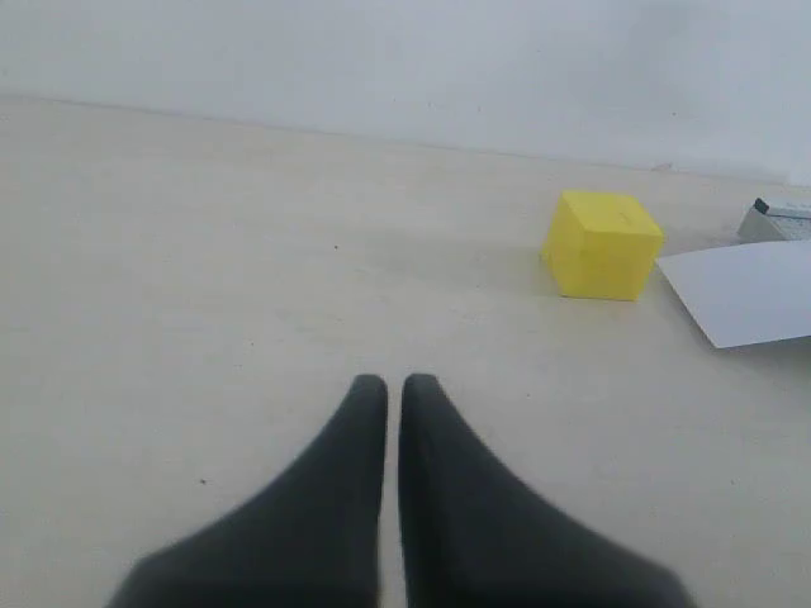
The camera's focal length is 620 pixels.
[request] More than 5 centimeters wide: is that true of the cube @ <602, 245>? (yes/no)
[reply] Yes.
